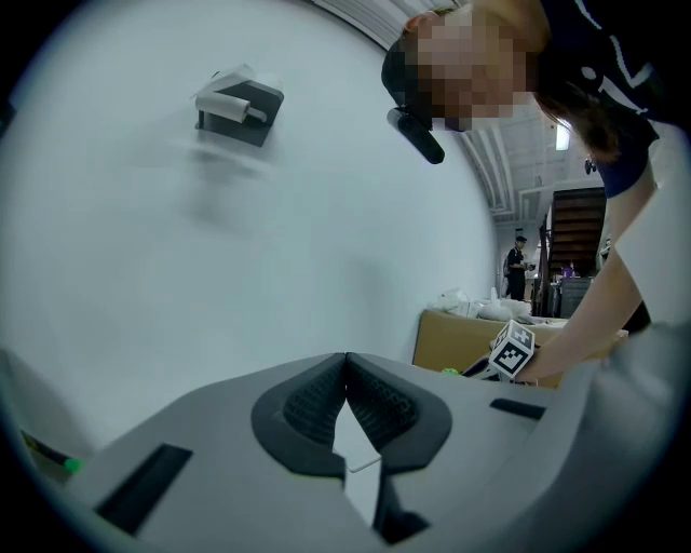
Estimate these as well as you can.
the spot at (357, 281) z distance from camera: 49 cm
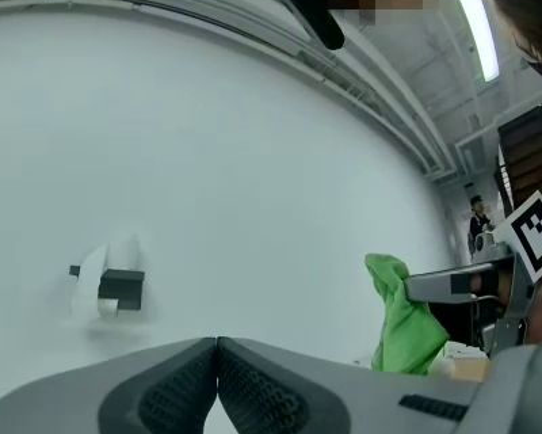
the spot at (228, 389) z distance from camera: 8 cm
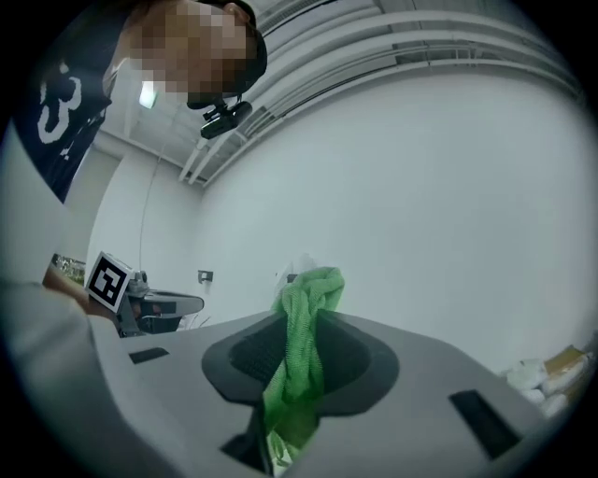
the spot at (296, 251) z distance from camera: 79 cm
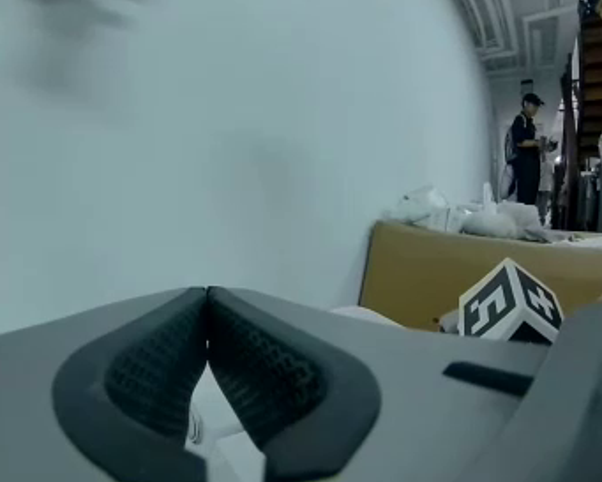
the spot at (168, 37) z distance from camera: 29 cm
